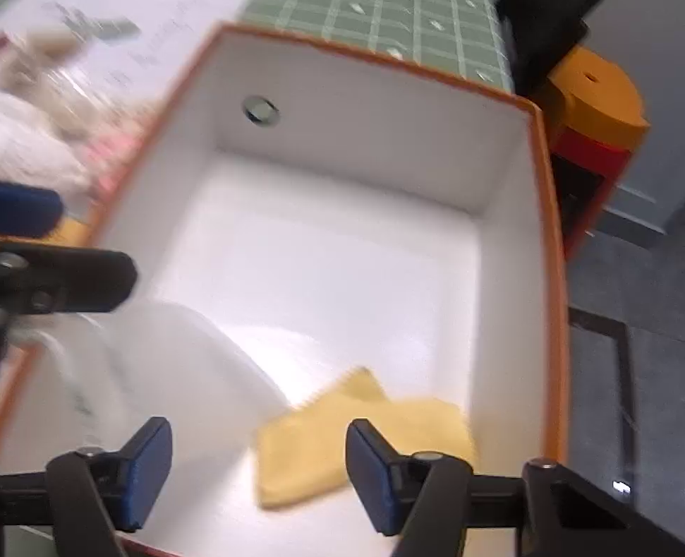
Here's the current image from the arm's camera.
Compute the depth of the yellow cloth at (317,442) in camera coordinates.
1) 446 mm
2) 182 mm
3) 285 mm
3

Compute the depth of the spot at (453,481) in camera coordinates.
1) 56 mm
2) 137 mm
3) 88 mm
3

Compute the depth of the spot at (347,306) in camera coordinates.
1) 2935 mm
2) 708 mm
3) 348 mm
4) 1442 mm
3

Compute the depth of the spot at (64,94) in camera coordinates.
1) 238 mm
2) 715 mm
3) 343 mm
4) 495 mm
3

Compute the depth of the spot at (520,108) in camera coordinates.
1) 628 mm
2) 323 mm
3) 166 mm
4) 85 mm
2

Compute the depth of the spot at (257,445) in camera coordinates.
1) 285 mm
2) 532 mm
1

